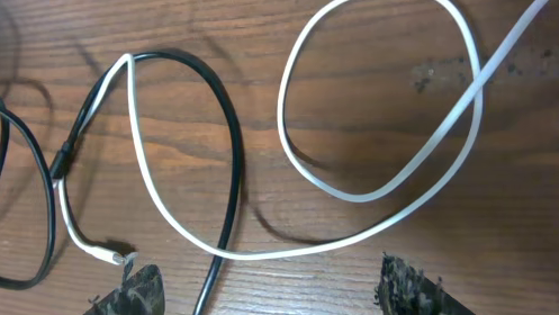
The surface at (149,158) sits 21.6 centimeters from the camera.
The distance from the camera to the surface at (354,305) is 17.3 centimeters.
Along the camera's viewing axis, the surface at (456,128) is 17.5 centimeters out.
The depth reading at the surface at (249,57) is 21.0 centimeters.
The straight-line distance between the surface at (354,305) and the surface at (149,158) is 14.1 centimeters.
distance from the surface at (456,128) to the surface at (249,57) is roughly 11.5 centimeters
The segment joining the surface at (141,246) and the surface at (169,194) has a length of 3.5 centimeters.
